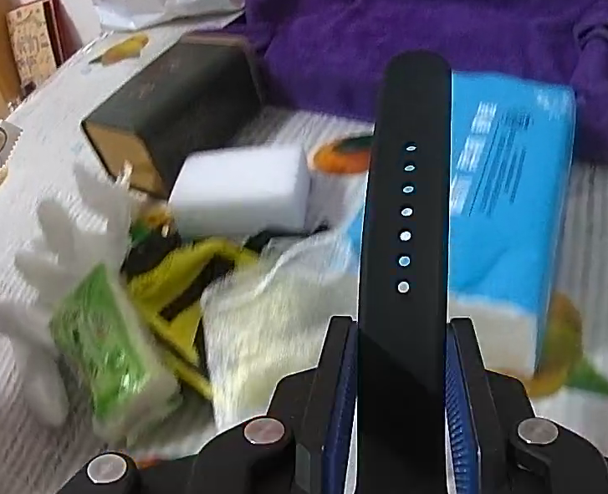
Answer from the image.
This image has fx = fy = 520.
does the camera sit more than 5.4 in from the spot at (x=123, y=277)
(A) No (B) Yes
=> (B)
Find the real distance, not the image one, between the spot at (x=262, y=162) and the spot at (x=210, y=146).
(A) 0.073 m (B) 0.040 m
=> (A)
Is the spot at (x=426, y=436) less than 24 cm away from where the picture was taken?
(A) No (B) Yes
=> (B)
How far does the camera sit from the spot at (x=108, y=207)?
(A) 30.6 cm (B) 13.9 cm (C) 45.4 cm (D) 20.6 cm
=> (A)
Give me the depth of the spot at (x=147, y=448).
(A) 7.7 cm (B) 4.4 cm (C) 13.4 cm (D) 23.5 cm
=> (D)
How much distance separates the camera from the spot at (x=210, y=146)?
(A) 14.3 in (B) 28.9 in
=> (A)
